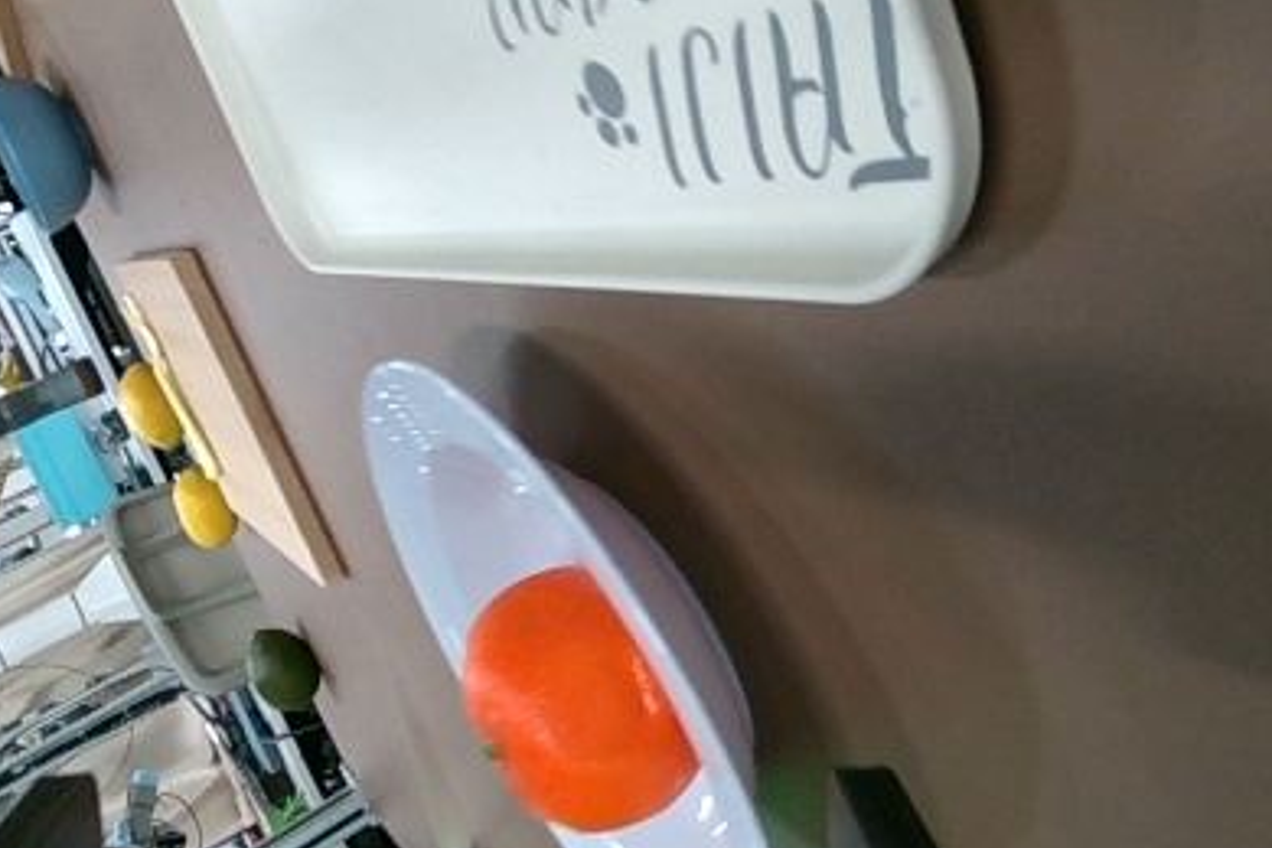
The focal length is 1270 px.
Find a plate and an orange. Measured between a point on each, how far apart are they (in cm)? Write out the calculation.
Plate: pixel (484, 513), depth ≈ 42.3 cm
Orange: pixel (578, 719), depth ≈ 33.2 cm
Offset in the image plane ≈ 5.1 cm
Depth offset = 42.3 − 33.2 = 9.1 cm
Total distance = √(offset in the image plane² + depth offset²) = √(5.1² + 9.1²) = 10.4 cm
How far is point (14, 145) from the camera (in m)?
0.957
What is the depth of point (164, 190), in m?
0.786
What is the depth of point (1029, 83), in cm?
17.1
